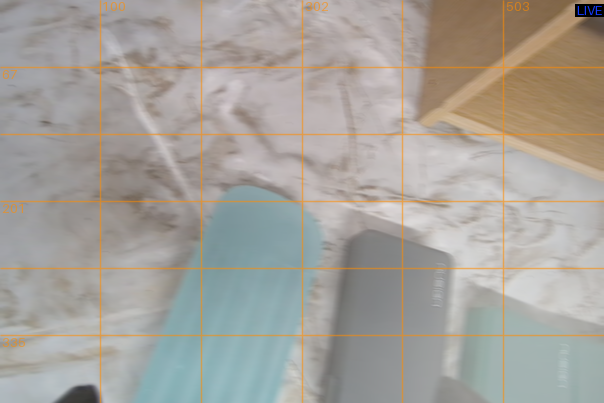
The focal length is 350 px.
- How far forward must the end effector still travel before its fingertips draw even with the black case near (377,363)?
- about 85 mm
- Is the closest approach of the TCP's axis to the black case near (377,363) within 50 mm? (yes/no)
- no
